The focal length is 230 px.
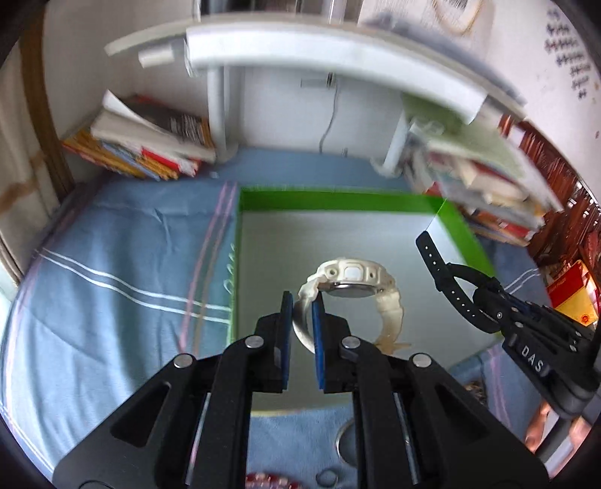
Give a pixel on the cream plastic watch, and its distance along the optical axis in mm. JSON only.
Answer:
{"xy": [348, 286], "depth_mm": 117}

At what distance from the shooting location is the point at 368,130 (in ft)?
1.477

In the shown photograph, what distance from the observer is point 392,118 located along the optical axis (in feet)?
1.389

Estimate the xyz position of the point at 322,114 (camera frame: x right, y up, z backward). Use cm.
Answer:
(4.6, 25.4, -42.4)

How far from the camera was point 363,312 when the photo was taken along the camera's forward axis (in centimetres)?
23.1

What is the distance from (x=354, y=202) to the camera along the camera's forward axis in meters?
0.261

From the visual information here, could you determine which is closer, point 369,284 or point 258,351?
point 258,351

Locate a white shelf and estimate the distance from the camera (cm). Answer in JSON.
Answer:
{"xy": [338, 49], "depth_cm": 11.7}

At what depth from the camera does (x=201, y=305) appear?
0.710 feet

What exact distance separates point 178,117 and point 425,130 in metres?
0.413

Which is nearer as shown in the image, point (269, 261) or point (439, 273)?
point (439, 273)

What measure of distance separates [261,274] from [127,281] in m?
0.166

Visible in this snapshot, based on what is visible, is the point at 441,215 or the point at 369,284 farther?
the point at 441,215

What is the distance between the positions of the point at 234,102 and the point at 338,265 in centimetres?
42.6

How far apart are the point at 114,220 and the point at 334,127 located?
1.474ft

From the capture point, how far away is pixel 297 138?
46.5 cm

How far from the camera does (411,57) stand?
115mm

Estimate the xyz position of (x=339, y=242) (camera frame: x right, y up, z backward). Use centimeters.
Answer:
(4.9, -0.4, -29.2)

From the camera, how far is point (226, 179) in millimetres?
346
